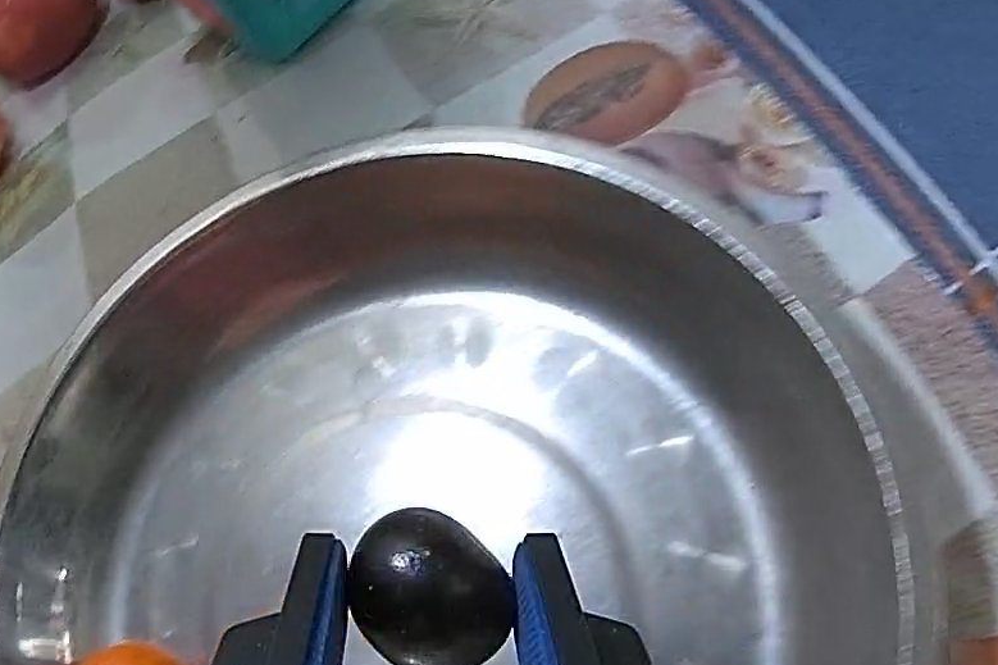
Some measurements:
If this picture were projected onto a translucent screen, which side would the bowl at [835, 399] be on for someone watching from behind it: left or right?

left

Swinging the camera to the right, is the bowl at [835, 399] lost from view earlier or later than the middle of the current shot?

later

